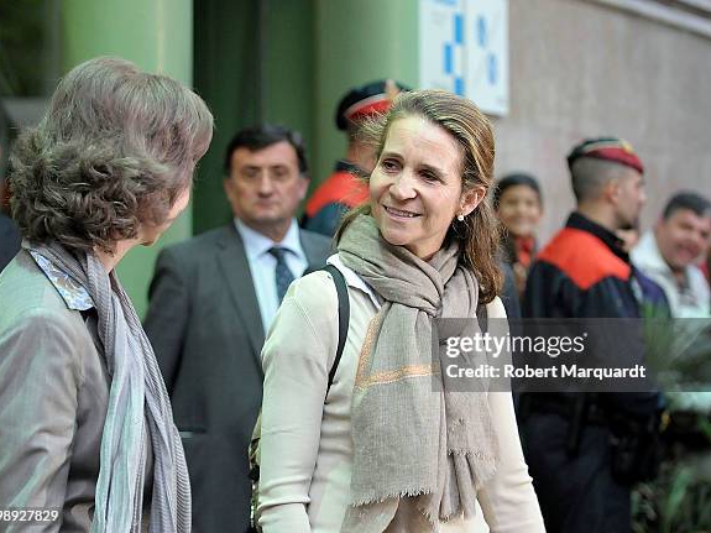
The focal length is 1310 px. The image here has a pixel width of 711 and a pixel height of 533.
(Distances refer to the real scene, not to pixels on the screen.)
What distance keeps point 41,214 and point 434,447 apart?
1.02 metres

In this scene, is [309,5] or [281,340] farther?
[309,5]

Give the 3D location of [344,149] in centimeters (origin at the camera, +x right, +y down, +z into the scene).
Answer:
(-6, -68, 755)

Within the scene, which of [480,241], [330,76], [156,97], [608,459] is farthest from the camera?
[330,76]

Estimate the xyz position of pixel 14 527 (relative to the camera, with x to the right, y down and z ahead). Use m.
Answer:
(-0.59, 0.45, 2.27)

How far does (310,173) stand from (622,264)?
267 centimetres

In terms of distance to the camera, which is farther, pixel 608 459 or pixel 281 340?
pixel 608 459

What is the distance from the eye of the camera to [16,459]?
89.9 inches

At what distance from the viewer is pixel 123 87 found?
2.54 metres

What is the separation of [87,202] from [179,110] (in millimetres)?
285

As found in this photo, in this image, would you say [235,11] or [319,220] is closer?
[319,220]

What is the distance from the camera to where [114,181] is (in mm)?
2458

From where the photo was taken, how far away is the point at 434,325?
309 cm

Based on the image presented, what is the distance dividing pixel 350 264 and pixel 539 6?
21.5 feet

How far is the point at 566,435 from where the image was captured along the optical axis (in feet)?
18.3

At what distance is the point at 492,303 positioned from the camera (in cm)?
332

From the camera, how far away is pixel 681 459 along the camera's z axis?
260 inches

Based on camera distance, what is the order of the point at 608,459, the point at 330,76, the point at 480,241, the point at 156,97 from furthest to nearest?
the point at 330,76
the point at 608,459
the point at 480,241
the point at 156,97

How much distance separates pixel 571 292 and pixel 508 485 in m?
2.46

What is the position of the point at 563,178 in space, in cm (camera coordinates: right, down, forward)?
(151, -64, 951)

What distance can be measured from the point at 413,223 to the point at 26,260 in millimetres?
990

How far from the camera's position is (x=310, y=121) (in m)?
8.18

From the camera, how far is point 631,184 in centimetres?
612
